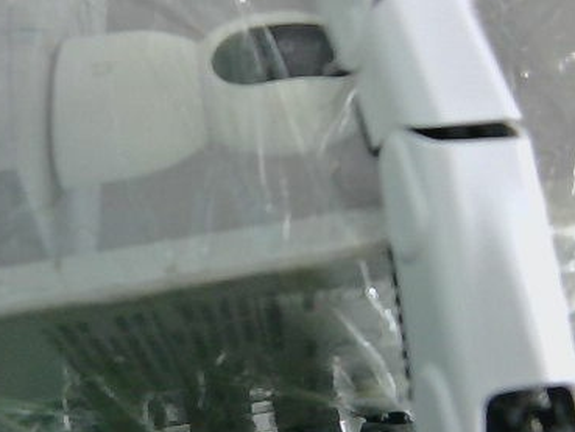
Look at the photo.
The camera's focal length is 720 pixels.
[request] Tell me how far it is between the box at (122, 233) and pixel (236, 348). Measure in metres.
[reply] 0.028 metres
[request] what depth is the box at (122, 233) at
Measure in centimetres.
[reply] 9.5 centimetres
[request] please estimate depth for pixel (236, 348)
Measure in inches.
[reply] 4.4 inches
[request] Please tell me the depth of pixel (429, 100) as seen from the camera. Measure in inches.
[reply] 3.5 inches
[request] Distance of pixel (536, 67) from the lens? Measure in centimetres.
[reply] 11.0 centimetres
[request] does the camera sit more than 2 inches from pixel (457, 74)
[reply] yes
